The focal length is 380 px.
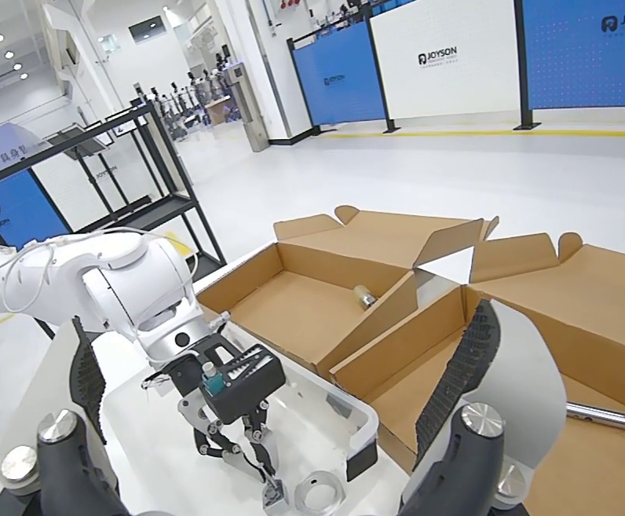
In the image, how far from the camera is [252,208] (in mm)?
3228

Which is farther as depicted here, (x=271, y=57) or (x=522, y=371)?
(x=271, y=57)

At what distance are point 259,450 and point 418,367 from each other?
224mm

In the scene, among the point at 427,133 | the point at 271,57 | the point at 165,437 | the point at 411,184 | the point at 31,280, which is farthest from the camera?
the point at 271,57

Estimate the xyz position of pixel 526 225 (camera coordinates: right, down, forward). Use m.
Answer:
(1.024, -0.147, 1.921)

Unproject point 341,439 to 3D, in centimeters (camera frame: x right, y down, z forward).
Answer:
(3.1, 20.9, 41.9)

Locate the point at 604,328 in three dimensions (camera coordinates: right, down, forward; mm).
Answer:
(295, 73, 392)

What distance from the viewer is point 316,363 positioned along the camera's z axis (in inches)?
17.59

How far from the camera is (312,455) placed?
1.356ft

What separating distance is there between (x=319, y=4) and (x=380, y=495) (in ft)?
19.054

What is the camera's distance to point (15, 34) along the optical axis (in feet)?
15.806

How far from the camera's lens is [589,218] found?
5.940 ft

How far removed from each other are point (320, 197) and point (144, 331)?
105.96 inches

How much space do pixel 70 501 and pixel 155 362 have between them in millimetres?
343

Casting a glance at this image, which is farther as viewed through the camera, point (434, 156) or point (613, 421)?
point (434, 156)

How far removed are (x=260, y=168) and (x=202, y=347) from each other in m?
4.025

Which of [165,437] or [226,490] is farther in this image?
[165,437]

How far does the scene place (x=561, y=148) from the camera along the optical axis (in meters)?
2.509

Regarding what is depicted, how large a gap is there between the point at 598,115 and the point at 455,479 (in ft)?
11.401

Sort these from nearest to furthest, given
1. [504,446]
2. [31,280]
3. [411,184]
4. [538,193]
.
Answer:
[504,446] < [31,280] < [538,193] < [411,184]

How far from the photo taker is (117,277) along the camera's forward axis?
1.219 feet

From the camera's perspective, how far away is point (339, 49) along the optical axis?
401.9 centimetres

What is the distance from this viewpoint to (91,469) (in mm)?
69
